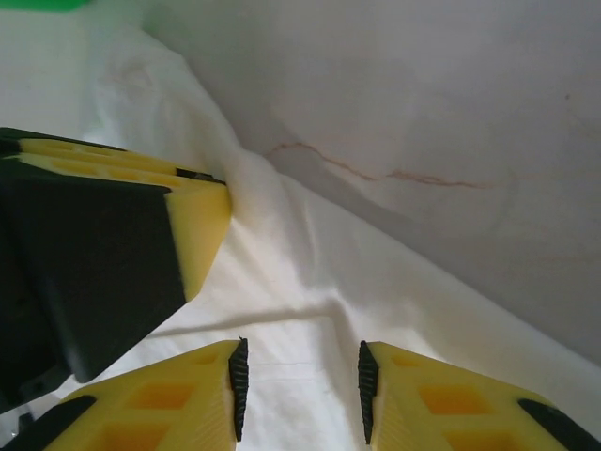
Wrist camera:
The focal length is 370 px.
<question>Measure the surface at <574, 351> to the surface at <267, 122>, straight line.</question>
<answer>Best guess: 0.115 m.</answer>
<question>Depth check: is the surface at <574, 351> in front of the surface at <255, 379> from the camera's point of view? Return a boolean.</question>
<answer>True</answer>
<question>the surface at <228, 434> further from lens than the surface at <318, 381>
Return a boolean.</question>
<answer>False</answer>
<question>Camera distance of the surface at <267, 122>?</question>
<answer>0.138 m, roughly.</answer>
